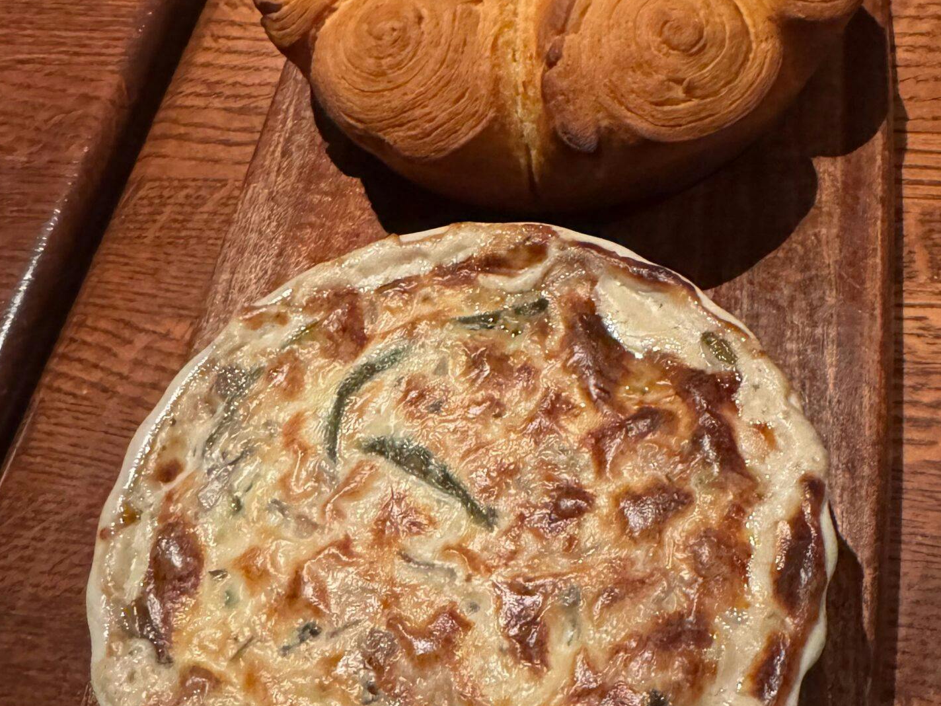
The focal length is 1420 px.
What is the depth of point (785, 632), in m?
0.265
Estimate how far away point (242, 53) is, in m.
0.404
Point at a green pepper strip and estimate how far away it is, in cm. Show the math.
Position in the image: (429, 473)
Opposite edges: (370, 436), (495, 519)
Span in pixels = sqrt((495 - 370)^2 + (519 - 436)^2) = 150 px
Actual span ≈ 3.0 cm
Depth = focal length * actual span / span in pixels = 1420 * 3.0 / 150 = 28.4 cm
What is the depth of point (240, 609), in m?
0.279
